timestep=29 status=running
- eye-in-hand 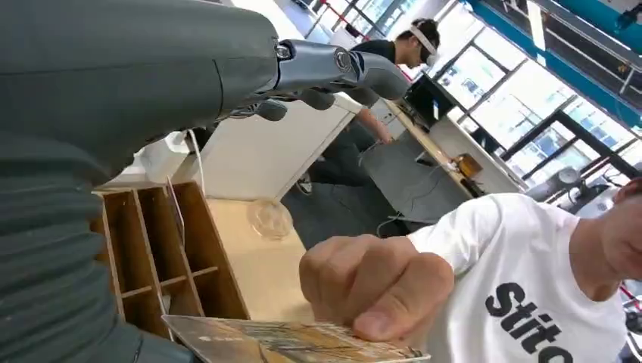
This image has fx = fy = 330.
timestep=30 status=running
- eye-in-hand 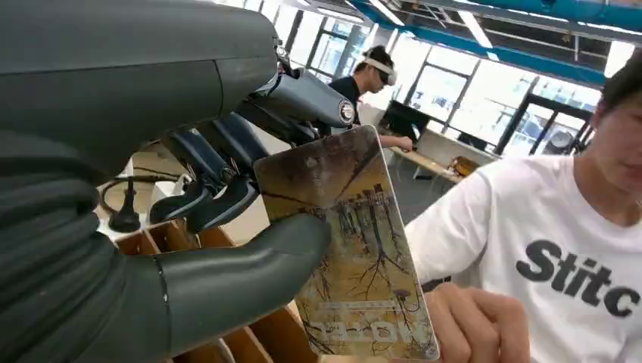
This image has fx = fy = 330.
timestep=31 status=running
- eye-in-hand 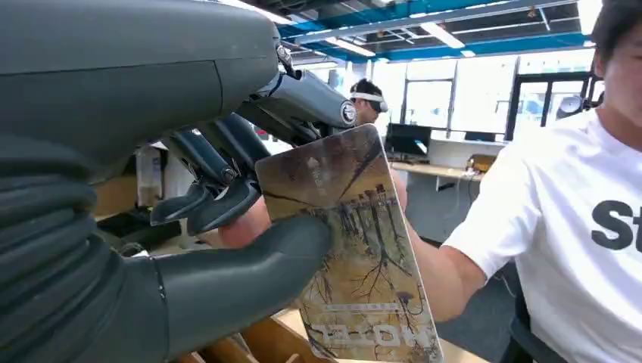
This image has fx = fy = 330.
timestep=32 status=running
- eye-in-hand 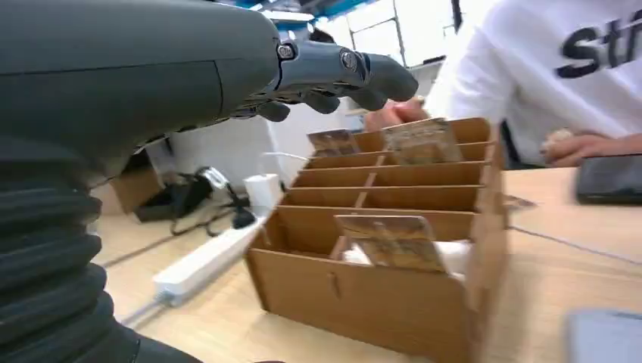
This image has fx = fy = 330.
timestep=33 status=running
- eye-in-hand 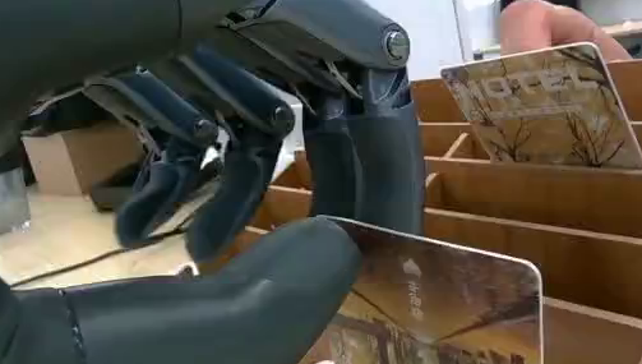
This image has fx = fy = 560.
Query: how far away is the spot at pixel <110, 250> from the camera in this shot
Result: about 53.0 centimeters
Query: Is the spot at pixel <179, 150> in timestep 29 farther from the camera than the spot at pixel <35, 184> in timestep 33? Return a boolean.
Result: false
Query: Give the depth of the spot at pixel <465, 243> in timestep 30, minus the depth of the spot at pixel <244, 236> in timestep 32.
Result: 12.8 centimeters
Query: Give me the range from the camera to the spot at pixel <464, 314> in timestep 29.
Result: about 60.3 centimeters
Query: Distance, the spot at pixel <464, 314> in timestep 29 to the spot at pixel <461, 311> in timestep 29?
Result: about 0.6 centimeters
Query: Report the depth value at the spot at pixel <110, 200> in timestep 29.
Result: about 28.1 centimeters
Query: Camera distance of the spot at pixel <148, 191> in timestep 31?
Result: about 77.0 centimeters
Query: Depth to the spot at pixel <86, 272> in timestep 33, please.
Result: about 49.0 centimeters
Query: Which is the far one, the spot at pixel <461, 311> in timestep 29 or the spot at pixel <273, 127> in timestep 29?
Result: the spot at pixel <461, 311> in timestep 29
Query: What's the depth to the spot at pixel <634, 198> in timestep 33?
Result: about 17.0 centimeters
